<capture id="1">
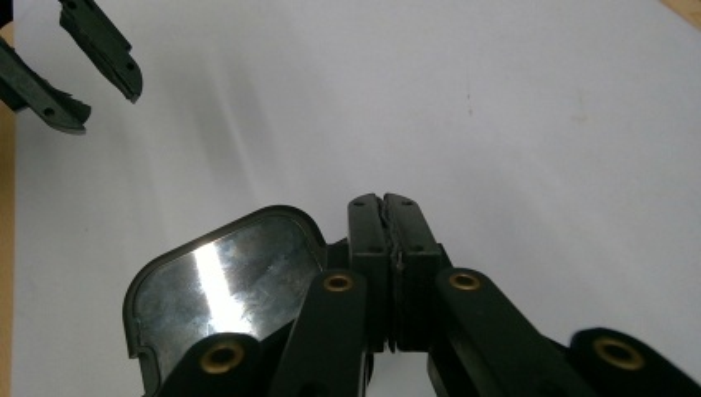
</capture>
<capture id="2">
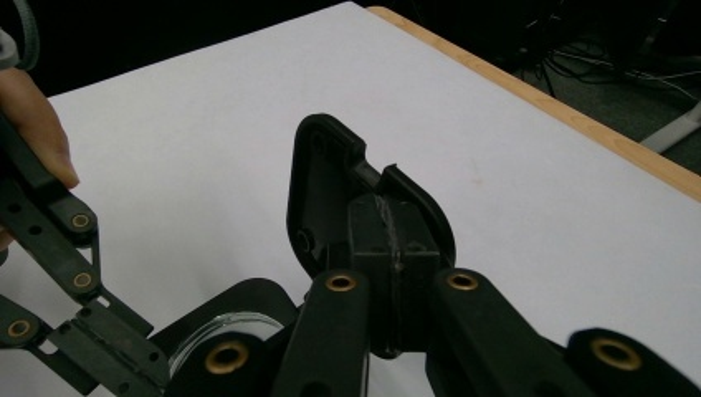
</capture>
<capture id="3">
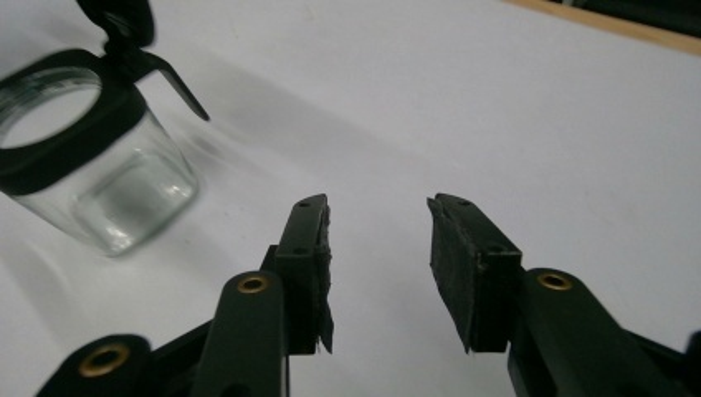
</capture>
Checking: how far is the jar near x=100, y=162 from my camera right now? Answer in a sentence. From the look of it, the jar near x=100, y=162 is 164 mm from the camera.
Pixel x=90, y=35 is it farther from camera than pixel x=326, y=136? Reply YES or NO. YES
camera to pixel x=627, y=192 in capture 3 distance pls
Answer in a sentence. The camera is separated from pixel x=627, y=192 in capture 3 by 213 mm.
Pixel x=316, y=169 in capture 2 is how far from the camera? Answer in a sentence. Relative to the camera, pixel x=316, y=169 in capture 2 sits at a depth of 127 mm.
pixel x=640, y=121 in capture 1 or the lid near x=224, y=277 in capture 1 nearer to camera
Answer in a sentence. Of the lid near x=224, y=277 in capture 1 and pixel x=640, y=121 in capture 1, the one nearer the lens is the lid near x=224, y=277 in capture 1.
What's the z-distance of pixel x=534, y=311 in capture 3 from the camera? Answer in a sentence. The camera sees pixel x=534, y=311 in capture 3 at a depth of 63 mm.
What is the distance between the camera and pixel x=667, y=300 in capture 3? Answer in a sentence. Pixel x=667, y=300 in capture 3 has a depth from the camera of 178 mm.
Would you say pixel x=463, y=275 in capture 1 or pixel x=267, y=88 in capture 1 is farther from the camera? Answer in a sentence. When pixel x=463, y=275 in capture 1 and pixel x=267, y=88 in capture 1 are compared by camera distance, the farther is pixel x=267, y=88 in capture 1.
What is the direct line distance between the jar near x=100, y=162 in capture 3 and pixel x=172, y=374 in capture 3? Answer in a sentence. Taking depth into account, the jar near x=100, y=162 in capture 3 and pixel x=172, y=374 in capture 3 are 140 mm apart.
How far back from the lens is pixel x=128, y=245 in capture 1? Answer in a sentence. The distance from the camera to pixel x=128, y=245 in capture 1 is 228 mm.
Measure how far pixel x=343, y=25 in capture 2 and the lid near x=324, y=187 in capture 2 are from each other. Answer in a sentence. The 3D distance between pixel x=343, y=25 in capture 2 and the lid near x=324, y=187 in capture 2 comes to 424 mm.
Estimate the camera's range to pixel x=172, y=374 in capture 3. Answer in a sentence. The depth of pixel x=172, y=374 in capture 3 is 62 mm.
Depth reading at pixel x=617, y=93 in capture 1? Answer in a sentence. Pixel x=617, y=93 in capture 1 sits 245 mm from the camera.
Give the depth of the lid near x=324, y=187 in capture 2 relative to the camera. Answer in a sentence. The scene depth at the lid near x=324, y=187 in capture 2 is 129 mm.
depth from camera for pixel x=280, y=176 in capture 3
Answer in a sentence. Pixel x=280, y=176 in capture 3 has a depth from the camera of 239 mm.
